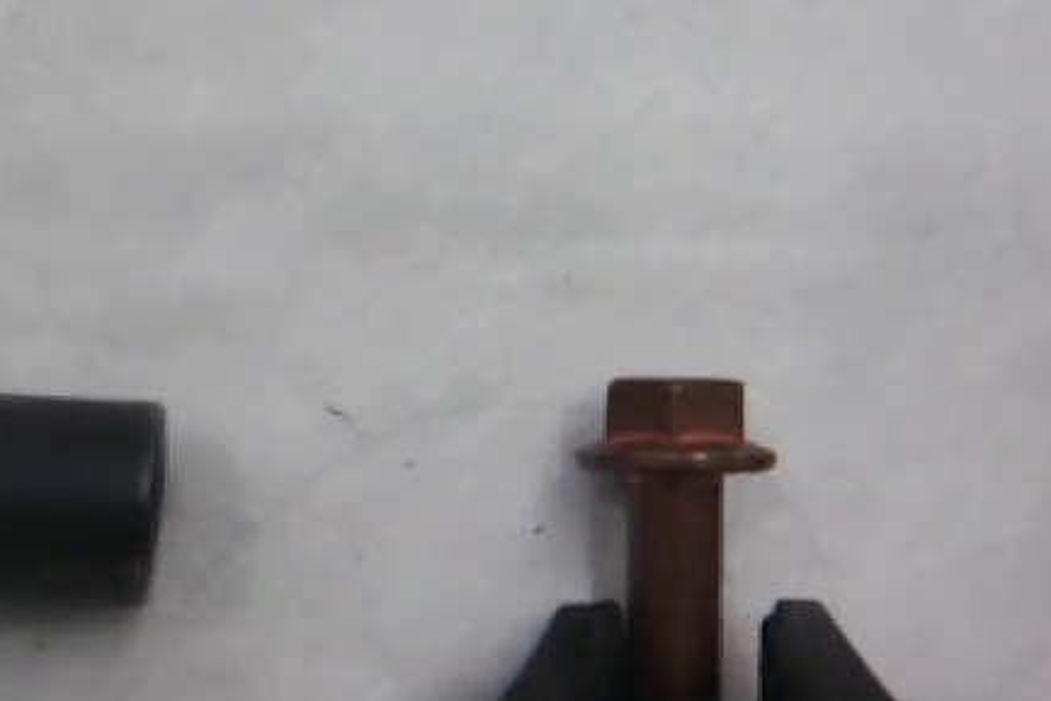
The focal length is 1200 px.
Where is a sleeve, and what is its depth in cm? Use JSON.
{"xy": [20, 496], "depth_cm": 9.7}
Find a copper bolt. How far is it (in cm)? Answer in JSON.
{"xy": [675, 529], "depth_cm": 11.4}
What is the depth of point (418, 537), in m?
0.119
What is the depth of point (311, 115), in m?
0.121
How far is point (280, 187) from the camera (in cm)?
11.9
